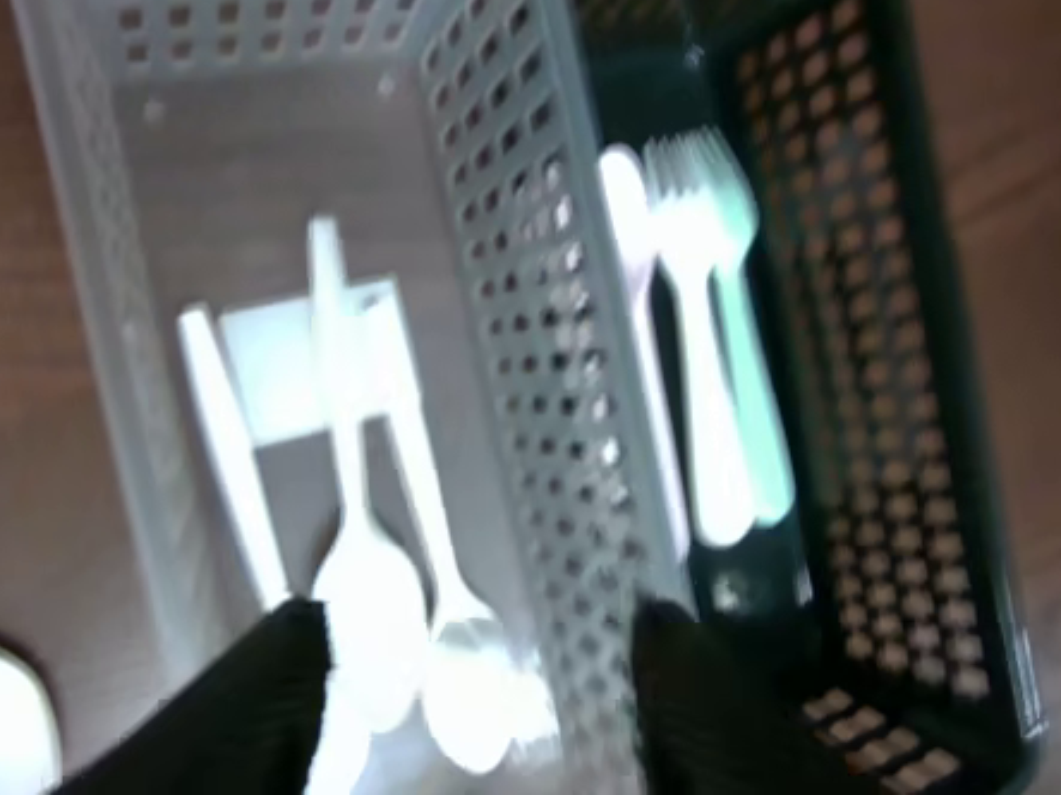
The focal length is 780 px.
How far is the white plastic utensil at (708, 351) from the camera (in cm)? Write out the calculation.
Actual size ≈ 15.5 cm
Endpoints: (680, 147), (735, 541)
Size in the image = sqrt((735 - 680)^2 + (541 - 147)^2) = 398 px
Distance from the camera = focal length * actual size / size in the image = 780 * 15.5 / 398 = 30.4 cm
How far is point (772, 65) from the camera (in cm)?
27.9
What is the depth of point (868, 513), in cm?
28.8
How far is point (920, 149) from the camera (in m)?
0.238
